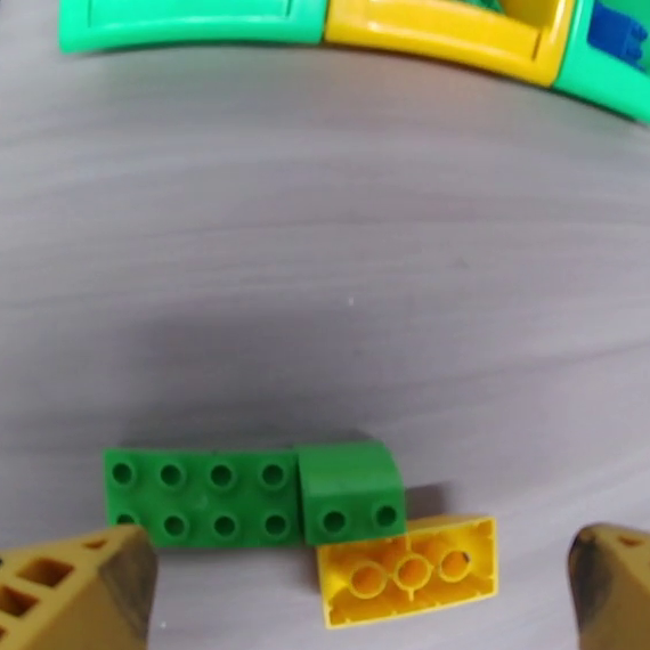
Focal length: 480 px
Self-check: in my camera frame, up or down to aim at the yellow lego at (407, 570)?
A: down
B: up
=> A
Identify whether the long green lego at (200, 497) is left or right of the gripper in the image.
A: left
B: right
=> A
Tell me the gap between the fingertips and the small green lego at (351, 493).
A: 5 cm
B: 13 cm
C: 8 cm
D: 21 cm
=> A
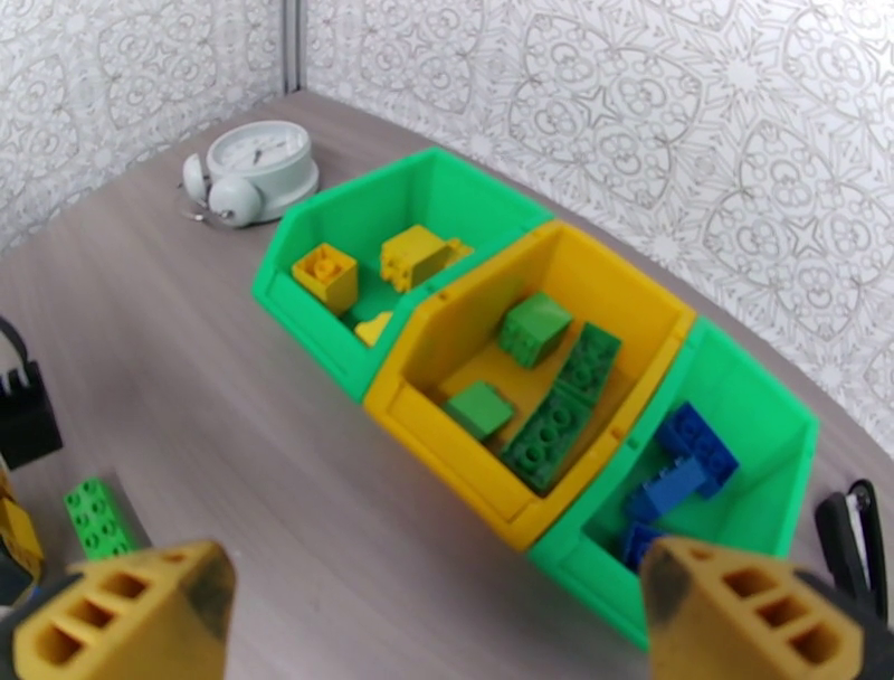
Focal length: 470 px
Tell me the gap between the fingertips and the containers at (447, 436).
A: 15 cm
B: 24 cm
=> A
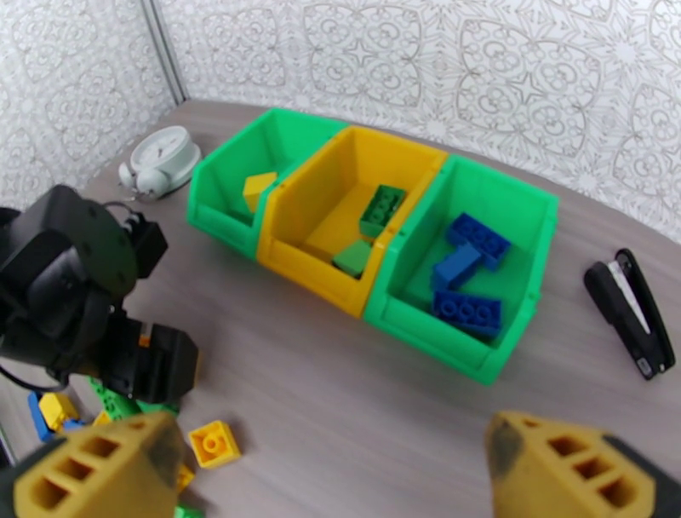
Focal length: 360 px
Tell me the gap between the fingertips and the yellow bin at (294, 251).
A: 11 cm
B: 5 cm
C: 24 cm
=> C
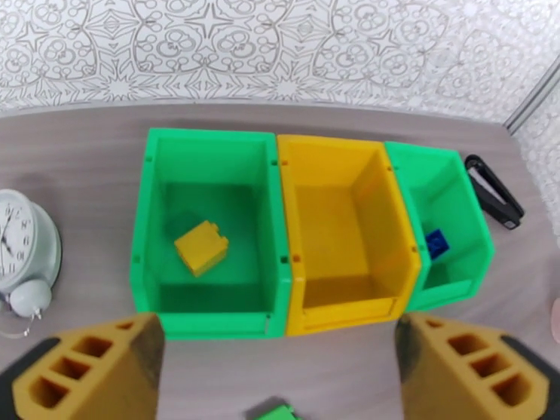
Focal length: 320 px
Tell me the gap between the fingertips and the yellow lego at (201, 247).
A: 19 cm
B: 42 cm
=> A
